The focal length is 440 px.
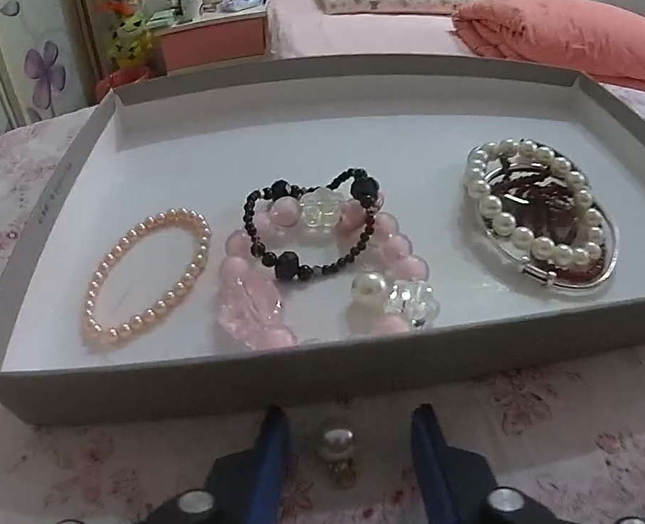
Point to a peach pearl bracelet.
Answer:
(145, 278)

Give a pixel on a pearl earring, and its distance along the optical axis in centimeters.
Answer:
(337, 444), 11.3 centimeters

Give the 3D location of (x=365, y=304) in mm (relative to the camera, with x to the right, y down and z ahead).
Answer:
(15, 15, 152)

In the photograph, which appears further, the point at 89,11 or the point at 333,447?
the point at 89,11

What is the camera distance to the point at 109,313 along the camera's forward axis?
15.8 cm

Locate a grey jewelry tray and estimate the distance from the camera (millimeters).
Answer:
[280, 379], 114 millimeters

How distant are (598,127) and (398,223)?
0.20 meters

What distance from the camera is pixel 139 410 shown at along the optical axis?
4.73 inches

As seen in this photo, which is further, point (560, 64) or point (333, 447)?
point (560, 64)

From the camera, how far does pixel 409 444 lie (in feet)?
0.39

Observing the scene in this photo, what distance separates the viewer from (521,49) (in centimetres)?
97.3

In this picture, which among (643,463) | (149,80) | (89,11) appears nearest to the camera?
(643,463)

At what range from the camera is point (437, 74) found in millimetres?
265

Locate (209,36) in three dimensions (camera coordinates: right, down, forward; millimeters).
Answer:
(-479, -952, 1628)

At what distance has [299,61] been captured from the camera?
25.4 cm

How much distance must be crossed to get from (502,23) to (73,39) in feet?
5.77

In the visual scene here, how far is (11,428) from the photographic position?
0.409 feet

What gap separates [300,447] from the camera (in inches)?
4.79

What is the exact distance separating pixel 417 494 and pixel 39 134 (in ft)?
1.19

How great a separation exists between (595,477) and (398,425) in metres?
0.07
